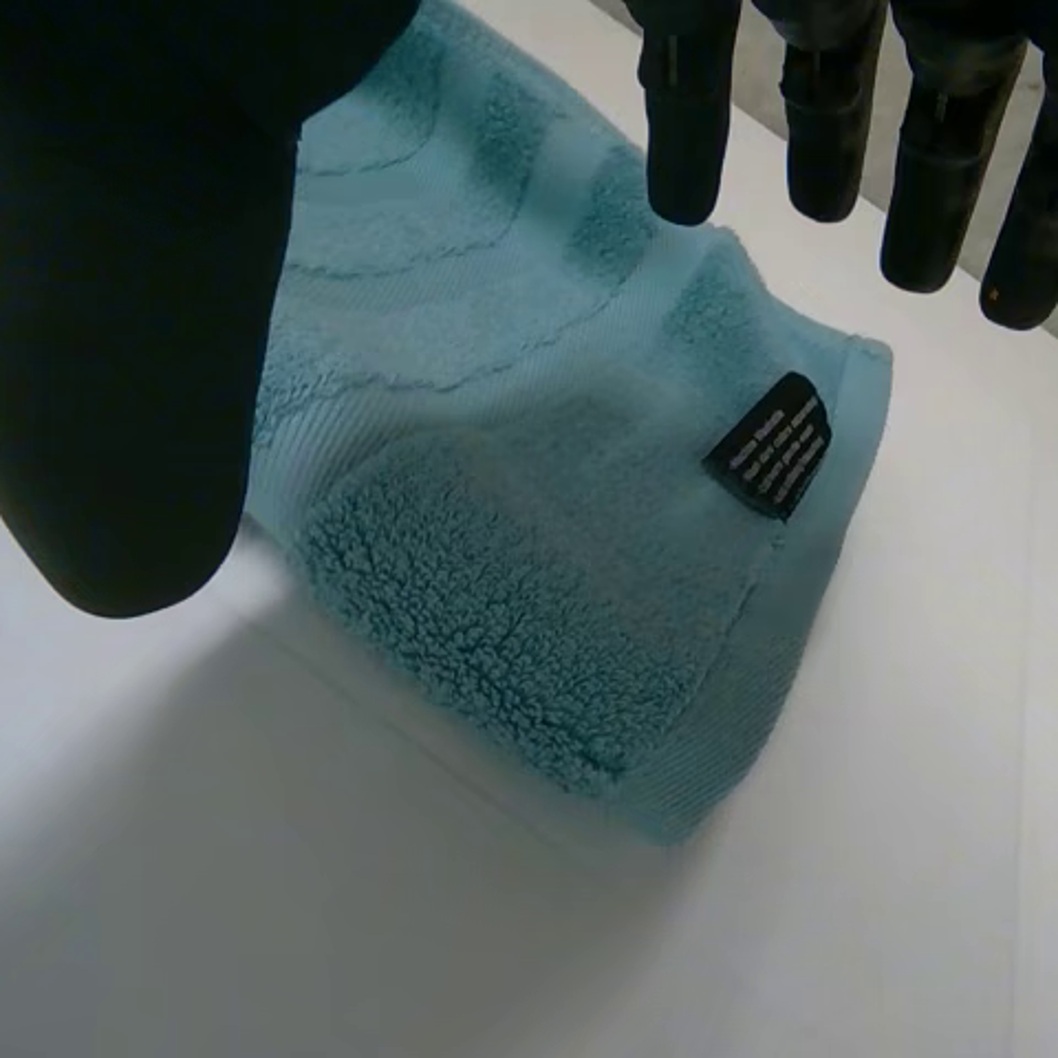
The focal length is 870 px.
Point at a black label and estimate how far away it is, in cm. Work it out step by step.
Location: (768, 441)
Edges: (745, 414), (812, 477)
Apparent span = √((812 − 745)² + (477 − 414)²) = 92 px
True span ≈ 2.5 cm
Distance = focal length × true span / apparent span = 870 × 2.5 / 92 = 23.6 cm
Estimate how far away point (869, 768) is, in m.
0.207
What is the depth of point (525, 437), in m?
0.201
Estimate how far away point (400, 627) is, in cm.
14.9
